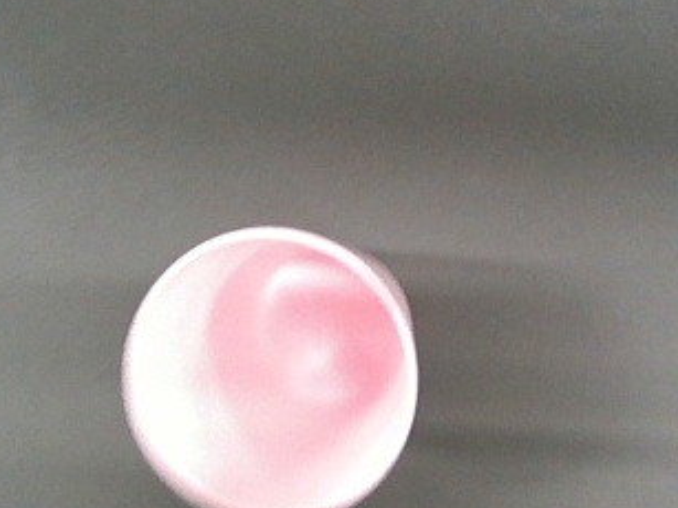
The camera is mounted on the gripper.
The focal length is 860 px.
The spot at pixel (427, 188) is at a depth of 0.30 m.
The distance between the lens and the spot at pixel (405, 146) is 0.30 m.
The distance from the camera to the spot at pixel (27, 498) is 0.33 m.
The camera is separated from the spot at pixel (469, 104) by 0.29 m.
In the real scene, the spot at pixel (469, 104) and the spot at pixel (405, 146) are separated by 0.03 m, point to point.
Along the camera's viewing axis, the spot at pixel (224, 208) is 0.31 m out.
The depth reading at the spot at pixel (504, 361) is 0.29 m.
